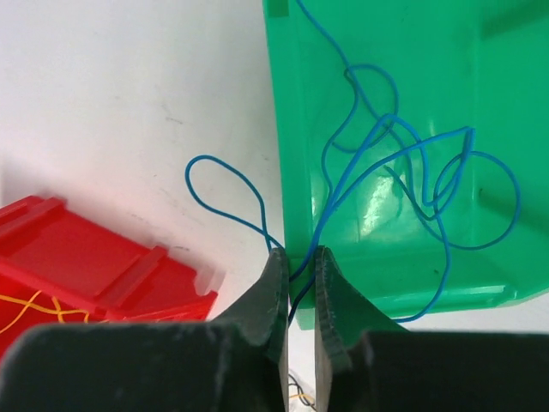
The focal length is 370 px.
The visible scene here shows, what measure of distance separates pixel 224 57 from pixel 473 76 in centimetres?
15.0

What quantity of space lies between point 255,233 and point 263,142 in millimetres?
70

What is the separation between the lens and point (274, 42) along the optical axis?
132 mm

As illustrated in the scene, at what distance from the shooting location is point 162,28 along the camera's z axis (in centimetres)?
23.6

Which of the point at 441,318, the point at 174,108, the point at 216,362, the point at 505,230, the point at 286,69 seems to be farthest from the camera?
the point at 441,318

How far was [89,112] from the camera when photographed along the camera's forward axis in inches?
10.60

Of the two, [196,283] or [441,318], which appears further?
[196,283]

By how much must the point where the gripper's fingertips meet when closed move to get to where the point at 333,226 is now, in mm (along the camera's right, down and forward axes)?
(27, -5, 85)

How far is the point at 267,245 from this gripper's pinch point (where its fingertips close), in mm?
133

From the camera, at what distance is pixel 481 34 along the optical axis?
19.3 cm

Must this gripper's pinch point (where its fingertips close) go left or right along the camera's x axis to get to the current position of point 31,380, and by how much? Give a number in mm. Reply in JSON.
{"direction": "left", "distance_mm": 30}

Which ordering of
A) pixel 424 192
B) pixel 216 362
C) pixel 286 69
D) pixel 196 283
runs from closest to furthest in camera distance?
pixel 216 362, pixel 286 69, pixel 424 192, pixel 196 283

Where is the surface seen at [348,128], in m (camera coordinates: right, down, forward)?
(0.044, -0.047, 0.219)

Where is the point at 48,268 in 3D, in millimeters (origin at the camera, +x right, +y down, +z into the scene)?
(-144, 40, 246)

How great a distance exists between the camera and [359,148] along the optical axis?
221 millimetres

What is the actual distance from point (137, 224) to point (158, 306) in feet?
0.25

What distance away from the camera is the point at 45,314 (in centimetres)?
33.3

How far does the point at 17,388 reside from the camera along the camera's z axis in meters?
0.03

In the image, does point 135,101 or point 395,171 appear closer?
point 395,171

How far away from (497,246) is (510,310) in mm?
89

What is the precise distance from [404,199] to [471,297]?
70 mm

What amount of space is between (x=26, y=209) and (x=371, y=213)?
245 mm

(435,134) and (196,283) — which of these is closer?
(435,134)

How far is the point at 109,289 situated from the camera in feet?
0.80

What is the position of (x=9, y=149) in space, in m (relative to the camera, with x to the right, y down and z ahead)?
(-0.203, -0.043, 0.298)

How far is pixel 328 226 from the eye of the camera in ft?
0.77

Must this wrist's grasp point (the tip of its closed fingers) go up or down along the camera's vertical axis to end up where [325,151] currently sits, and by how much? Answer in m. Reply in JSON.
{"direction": "up", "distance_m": 0.051}
